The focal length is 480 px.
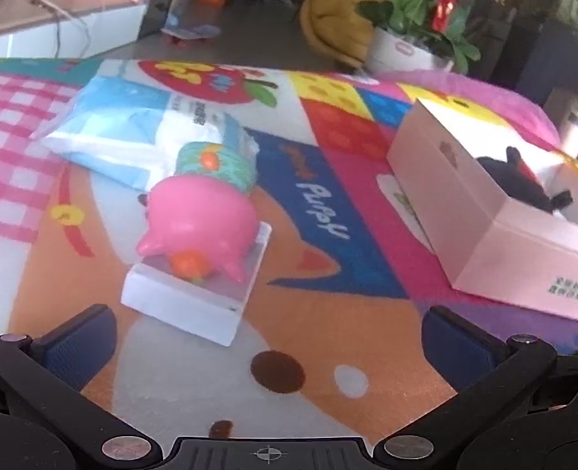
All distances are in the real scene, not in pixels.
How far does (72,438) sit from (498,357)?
87mm

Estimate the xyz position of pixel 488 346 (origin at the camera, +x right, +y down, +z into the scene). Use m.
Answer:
(0.046, 0.027, 0.104)

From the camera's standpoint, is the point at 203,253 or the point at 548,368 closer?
the point at 548,368

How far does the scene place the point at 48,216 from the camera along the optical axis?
0.210 m

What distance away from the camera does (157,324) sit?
7.33 inches

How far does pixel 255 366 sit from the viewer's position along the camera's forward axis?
0.188 metres

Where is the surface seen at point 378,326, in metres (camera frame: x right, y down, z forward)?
(0.045, 0.046, 0.236)

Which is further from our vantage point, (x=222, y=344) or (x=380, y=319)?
(x=380, y=319)

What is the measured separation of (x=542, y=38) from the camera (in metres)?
2.028

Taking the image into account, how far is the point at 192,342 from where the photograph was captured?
18.6 cm

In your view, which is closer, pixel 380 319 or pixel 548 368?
pixel 548 368

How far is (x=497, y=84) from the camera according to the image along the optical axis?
7.921 feet

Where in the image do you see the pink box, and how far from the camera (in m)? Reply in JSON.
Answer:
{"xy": [521, 232], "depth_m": 0.268}

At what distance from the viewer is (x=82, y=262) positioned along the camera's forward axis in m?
0.198

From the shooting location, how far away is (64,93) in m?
0.314

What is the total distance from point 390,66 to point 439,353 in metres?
1.271

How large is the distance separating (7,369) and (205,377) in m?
0.103

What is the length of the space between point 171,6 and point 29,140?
2750 mm
